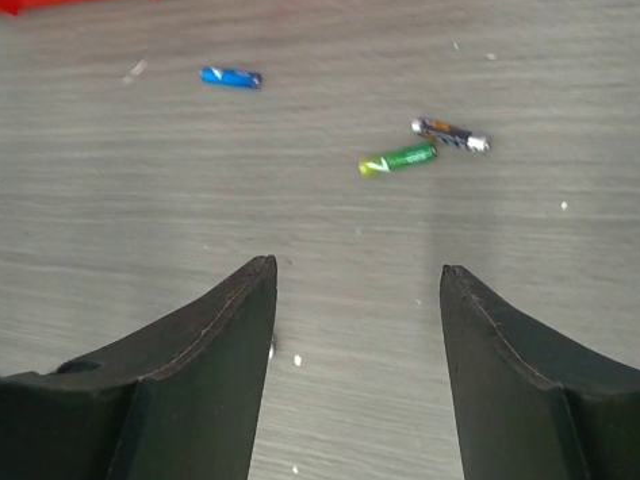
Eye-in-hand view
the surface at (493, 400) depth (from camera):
9 cm
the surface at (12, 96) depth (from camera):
44 cm
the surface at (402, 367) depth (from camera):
29 cm
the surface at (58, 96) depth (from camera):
42 cm
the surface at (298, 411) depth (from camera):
32 cm
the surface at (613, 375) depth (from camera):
7 cm
